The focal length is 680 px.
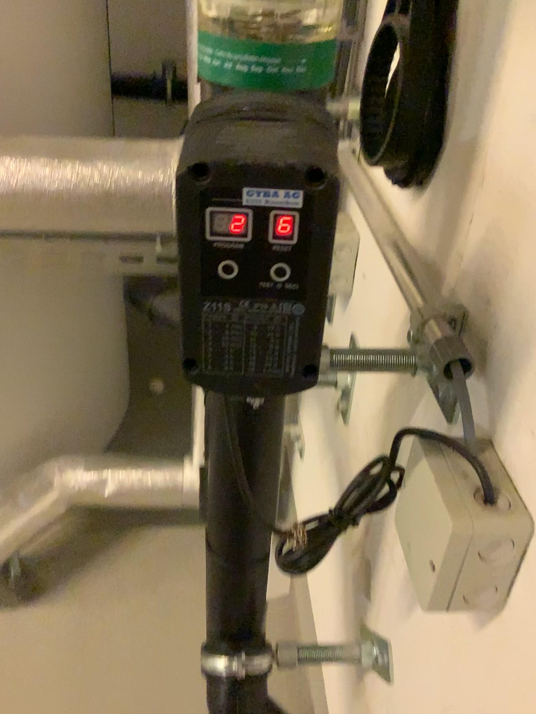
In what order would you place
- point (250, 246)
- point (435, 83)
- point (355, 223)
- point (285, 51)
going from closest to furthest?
point (250, 246) < point (285, 51) < point (435, 83) < point (355, 223)

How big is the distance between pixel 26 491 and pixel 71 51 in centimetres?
77

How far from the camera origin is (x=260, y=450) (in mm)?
551

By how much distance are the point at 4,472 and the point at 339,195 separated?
879mm

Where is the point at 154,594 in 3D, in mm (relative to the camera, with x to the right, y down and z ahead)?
(-213, 446, 1273)

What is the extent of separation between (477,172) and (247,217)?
231mm

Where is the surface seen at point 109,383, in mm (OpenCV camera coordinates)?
(-371, 62, 1590)

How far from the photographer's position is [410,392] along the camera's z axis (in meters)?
0.60

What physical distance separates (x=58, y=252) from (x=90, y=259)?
128 millimetres

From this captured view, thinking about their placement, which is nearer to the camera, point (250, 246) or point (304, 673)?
point (250, 246)

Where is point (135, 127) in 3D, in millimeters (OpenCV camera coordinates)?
(-339, -585, 1739)

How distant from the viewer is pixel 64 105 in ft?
3.83

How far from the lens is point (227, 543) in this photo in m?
0.63

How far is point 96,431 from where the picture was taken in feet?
5.10

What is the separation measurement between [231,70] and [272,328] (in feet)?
0.50

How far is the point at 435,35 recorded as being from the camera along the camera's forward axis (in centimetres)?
52

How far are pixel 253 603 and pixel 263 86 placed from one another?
458mm

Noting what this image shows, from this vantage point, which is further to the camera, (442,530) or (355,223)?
(355,223)

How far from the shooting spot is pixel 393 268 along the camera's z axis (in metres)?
0.63

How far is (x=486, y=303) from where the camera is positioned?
0.44 m

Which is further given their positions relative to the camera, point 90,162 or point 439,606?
point 90,162

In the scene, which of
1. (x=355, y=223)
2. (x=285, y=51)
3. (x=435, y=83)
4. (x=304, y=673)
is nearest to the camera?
(x=285, y=51)

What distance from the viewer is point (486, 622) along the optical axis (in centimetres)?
43
